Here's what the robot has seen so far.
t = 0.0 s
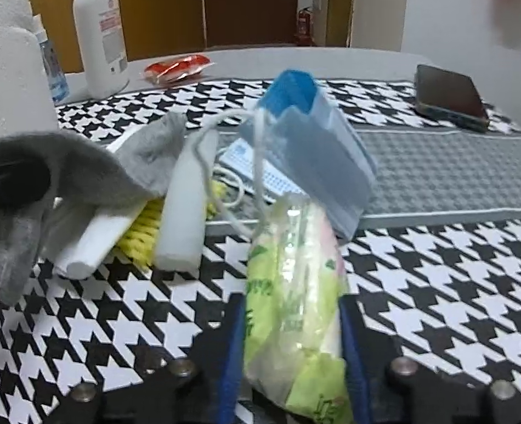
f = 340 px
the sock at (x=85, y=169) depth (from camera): 13 cm
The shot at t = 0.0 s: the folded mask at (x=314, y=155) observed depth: 13 cm
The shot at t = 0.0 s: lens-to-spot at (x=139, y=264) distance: 16 cm
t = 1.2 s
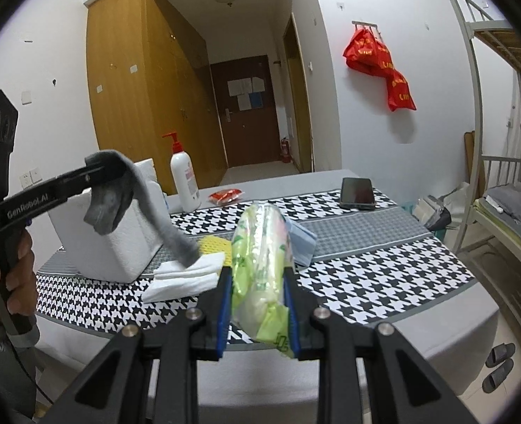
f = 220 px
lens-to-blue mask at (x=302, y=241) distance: 27 cm
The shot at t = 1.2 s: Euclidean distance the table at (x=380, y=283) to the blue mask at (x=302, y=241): 12 cm
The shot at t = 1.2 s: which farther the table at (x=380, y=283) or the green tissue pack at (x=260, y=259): the table
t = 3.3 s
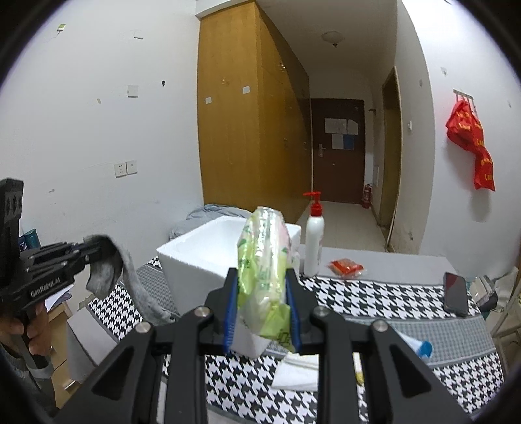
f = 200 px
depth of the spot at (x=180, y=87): 126 cm
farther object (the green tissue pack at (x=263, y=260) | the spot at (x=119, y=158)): the spot at (x=119, y=158)
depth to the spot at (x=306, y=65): 264 cm
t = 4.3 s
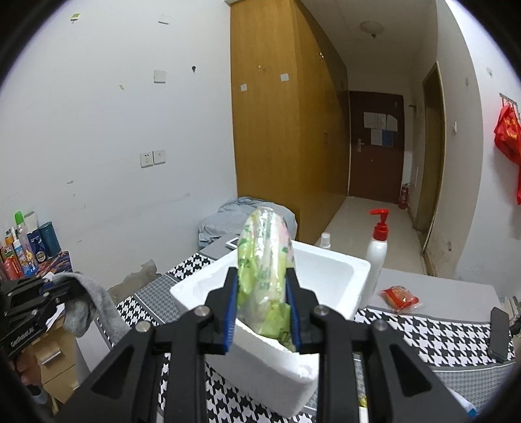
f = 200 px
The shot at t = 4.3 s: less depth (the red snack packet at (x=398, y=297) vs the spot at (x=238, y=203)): the red snack packet at (x=398, y=297)
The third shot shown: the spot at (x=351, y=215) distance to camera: 303 cm
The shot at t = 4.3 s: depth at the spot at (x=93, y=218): 77 cm
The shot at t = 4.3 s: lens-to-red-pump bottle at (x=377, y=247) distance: 29 cm
